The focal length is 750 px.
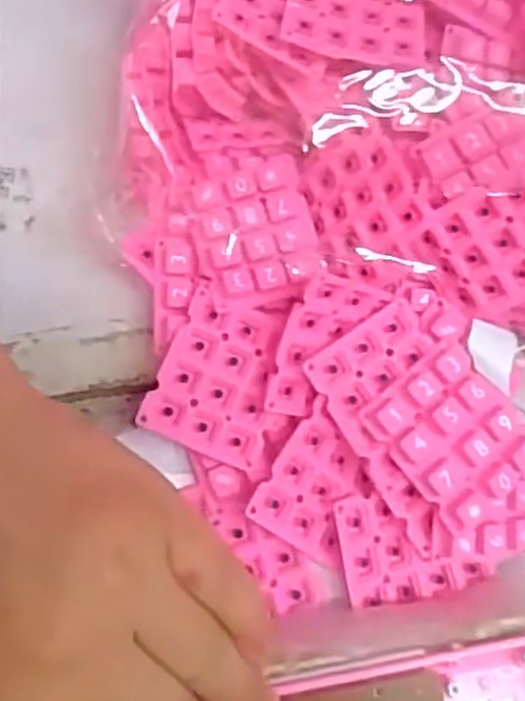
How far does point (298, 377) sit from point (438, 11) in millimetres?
165

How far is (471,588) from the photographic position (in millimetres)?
305

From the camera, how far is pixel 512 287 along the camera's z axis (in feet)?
0.992

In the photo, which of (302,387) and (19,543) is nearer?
(19,543)

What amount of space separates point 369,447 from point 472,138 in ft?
0.420

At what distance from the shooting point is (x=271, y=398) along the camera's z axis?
299 millimetres

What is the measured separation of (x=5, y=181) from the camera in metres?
0.355

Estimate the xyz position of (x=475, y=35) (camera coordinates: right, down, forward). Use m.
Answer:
(0.092, -0.135, 0.303)

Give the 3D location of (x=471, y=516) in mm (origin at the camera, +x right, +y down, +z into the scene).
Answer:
(77, 59, 284)

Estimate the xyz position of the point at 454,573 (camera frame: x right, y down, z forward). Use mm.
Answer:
(76, 86, 311)

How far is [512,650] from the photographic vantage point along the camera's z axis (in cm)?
27.3

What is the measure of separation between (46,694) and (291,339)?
145 millimetres

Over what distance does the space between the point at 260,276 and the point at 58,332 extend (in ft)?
0.306

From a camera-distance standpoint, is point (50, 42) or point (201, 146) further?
point (50, 42)

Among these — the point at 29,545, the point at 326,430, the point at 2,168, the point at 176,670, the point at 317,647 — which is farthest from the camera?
the point at 2,168

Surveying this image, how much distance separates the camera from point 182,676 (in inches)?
8.99

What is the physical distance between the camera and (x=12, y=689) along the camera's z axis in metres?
0.200

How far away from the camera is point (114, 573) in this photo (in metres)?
0.206

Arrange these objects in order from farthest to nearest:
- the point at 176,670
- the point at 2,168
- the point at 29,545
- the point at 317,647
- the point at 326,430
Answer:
1. the point at 2,168
2. the point at 326,430
3. the point at 317,647
4. the point at 176,670
5. the point at 29,545

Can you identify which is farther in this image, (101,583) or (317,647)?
(317,647)

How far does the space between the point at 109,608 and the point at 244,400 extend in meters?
0.116

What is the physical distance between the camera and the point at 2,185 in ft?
1.162

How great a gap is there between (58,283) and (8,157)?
0.233 ft
